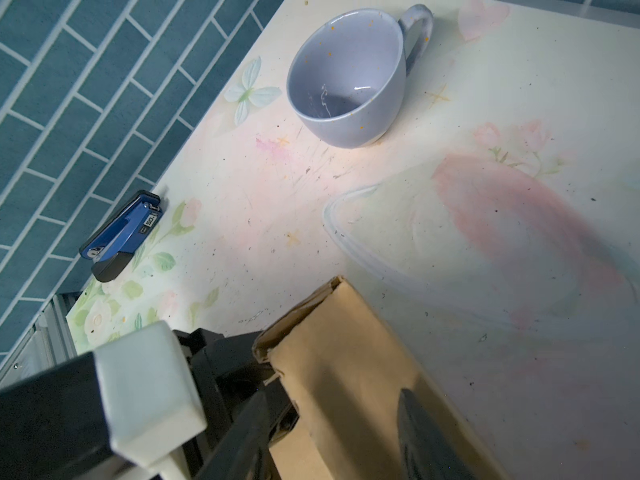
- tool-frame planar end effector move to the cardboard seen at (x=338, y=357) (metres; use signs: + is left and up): [-0.005, 0.005]
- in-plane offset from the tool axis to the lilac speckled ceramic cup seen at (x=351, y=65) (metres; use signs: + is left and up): [-0.026, 0.123]
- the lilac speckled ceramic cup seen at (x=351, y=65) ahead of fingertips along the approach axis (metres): 0.280
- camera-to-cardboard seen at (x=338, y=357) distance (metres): 0.106
